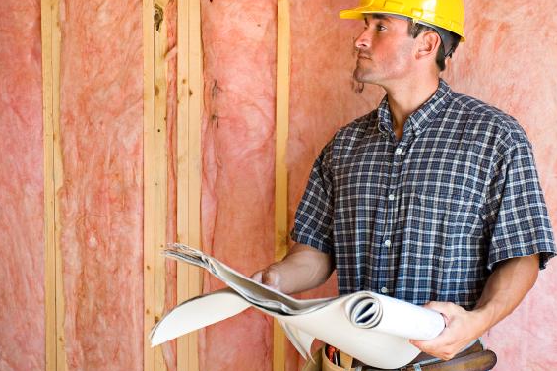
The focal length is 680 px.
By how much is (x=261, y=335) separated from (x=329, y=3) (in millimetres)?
1190

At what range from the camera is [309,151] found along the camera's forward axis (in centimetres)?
232

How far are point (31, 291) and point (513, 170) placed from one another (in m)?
2.10

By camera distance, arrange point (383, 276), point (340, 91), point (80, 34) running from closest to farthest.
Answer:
point (383, 276) → point (340, 91) → point (80, 34)

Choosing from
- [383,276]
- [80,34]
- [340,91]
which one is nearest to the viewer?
[383,276]

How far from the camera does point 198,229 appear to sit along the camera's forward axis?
8.28 ft

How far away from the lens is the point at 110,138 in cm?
264

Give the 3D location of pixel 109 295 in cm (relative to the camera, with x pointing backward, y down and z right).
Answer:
(-270, 44, -68)

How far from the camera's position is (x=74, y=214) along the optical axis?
276 centimetres

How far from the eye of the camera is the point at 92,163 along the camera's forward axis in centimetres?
270

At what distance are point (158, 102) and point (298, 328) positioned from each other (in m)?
1.24

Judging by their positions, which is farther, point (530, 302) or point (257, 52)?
point (257, 52)

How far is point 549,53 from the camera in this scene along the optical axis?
1.96 metres

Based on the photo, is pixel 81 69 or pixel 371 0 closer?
pixel 371 0

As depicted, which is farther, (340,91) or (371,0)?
(340,91)

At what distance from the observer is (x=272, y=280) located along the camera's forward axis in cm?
187

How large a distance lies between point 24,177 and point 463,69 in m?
1.85

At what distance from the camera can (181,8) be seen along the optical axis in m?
2.47

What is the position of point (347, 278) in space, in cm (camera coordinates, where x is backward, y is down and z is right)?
(-188, 26, 19)

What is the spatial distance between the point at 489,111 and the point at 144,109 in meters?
1.35

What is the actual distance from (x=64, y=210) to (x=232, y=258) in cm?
80

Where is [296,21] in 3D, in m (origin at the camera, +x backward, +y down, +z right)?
(-2.30, -0.56, 0.06)

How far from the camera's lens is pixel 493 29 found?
2008 mm
